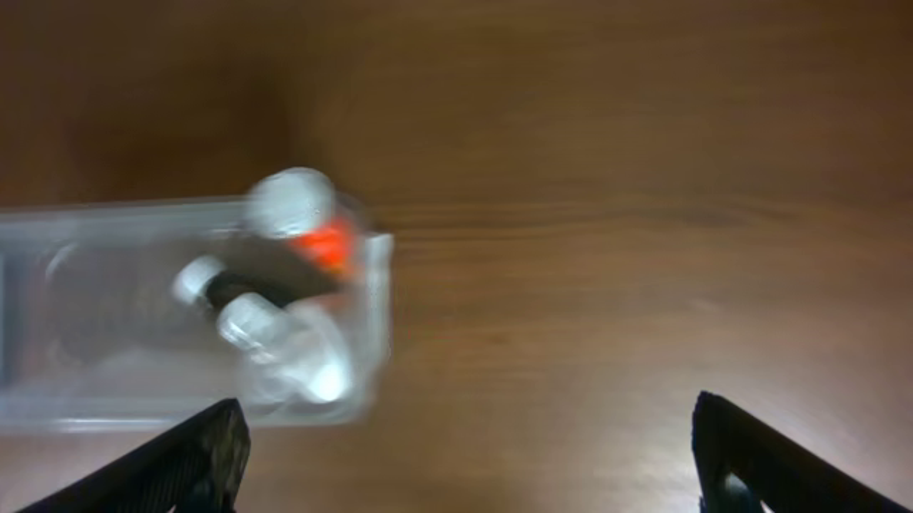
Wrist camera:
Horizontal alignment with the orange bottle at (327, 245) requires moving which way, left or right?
Left.
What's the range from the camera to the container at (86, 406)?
38.6 cm.
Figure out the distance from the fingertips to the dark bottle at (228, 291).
30.1 cm.
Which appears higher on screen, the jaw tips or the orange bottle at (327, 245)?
The orange bottle at (327, 245).
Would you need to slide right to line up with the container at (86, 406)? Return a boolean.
False
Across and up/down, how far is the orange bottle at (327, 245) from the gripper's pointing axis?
Left 7.1 cm, down 3.2 cm.
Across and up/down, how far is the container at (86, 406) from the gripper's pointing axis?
Left 31.0 cm, down 20.5 cm.
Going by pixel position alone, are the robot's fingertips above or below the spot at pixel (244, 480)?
Above.
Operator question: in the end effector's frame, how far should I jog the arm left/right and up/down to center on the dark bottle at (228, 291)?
Left 16.9 cm, down 9.7 cm.
